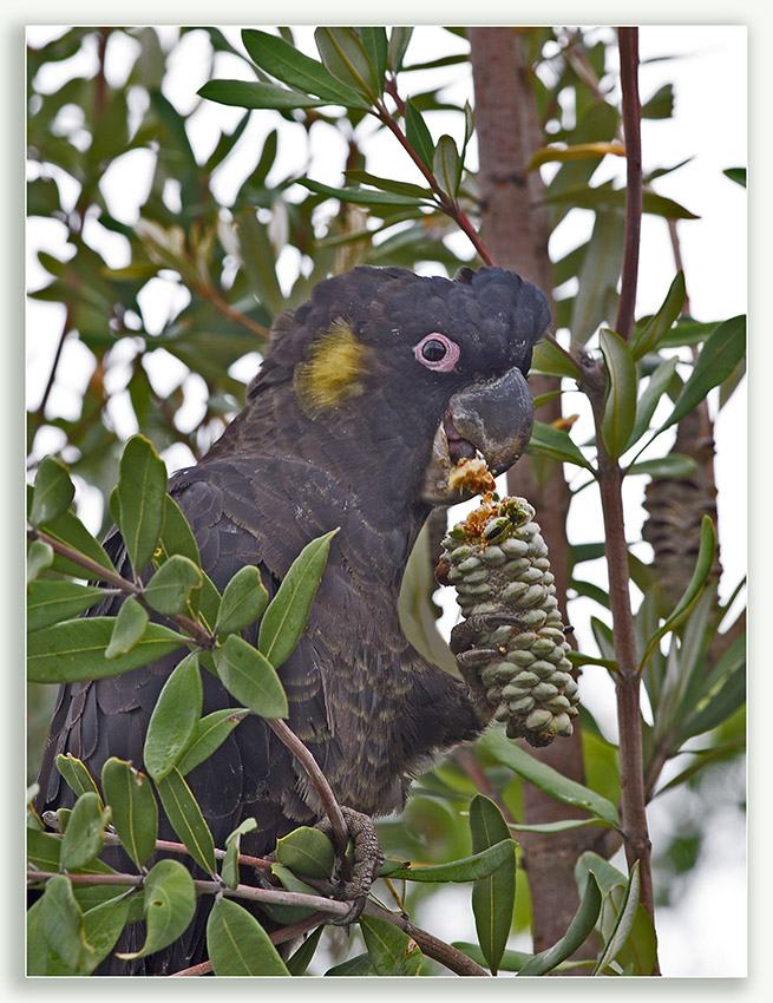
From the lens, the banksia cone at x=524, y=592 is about 64cm away.
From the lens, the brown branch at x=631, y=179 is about 67cm away.
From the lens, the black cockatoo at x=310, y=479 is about 68cm away.
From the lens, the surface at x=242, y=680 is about 54cm away.
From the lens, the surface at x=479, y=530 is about 65cm away.
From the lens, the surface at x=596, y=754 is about 75cm away.
